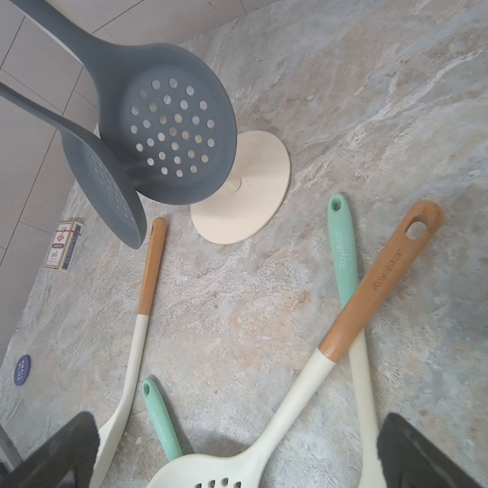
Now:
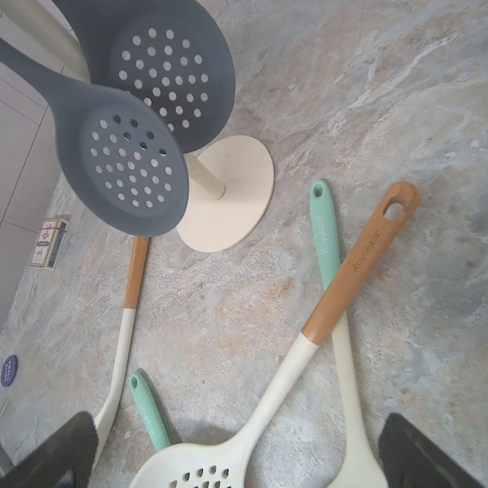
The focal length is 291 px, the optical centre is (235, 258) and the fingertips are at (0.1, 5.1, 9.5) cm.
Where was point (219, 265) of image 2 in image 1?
[233, 275]
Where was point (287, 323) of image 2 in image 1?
[302, 337]
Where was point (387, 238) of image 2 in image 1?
[408, 257]
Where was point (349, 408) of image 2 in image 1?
[366, 427]
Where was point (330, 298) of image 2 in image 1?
[348, 316]
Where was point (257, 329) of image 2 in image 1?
[271, 342]
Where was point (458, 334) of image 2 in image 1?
[481, 358]
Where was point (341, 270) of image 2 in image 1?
[361, 288]
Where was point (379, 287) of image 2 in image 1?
[398, 305]
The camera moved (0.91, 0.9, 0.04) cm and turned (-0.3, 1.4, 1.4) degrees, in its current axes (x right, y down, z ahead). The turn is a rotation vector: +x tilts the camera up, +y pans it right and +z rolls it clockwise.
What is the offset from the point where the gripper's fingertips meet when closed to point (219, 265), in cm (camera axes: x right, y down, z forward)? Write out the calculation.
Match in image 1: (233, 275)
Lens distortion: small
With the camera's turn undone = (233, 275) rotated by (0.3, -1.4, -1.4) degrees = (226, 274)
Disparity in y = 274 − 265 = 9 px, too small to triangulate
Depth by eye ≈ 32.9 cm
Right of the camera = (x − centre x) × depth ÷ focal length = (219 − 235) × 32.9 ÷ 291 = -1.8 cm
Down from the camera = (y − centre y) × depth ÷ focal length = (265 − 258) × 32.9 ÷ 291 = 0.8 cm
From the fingertips = (right, down, depth) − fingertips = (-1.8, 0.8, 32.9) − (0.1, 5.1, 9.5) = (-1.9, -4.3, 23.4) cm
Is that point where the fingertips would close? no
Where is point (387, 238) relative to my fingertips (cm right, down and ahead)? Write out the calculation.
Match in image 1: (408, 257)
Lens distortion: small
With the camera's turn undone = (408, 257) rotated by (0.3, -1.4, -1.4) degrees = (398, 251)
Disparity in y = 251 − 238 = 13 px
Pixels from centre = 251 − 258 = -7 px
Depth = (focal length × move down − pixels from centre × move ahead) ÷ disparity = (291 × 0.9 − (-7) × 0.04) ÷ 13 = (261.9 − (-0.28)) ÷ 13 = 262.18 ÷ 13 = 20.2 cm
Right of the camera = (x − centre x) × depth ÷ focal length = (387 − 235) × 20.2 ÷ 291 = 10.6 cm
Down from the camera = (y − centre y) × depth ÷ focal length = (238 − 258) × 20.2 ÷ 291 = -1.4 cm
From the fingertips = (right, down, depth) − fingertips = (10.6, -1.4, 20.2) − (0.1, 5.1, 9.5) = (10.5, -6.5, 10.7) cm
Is that point where the fingertips would close? no
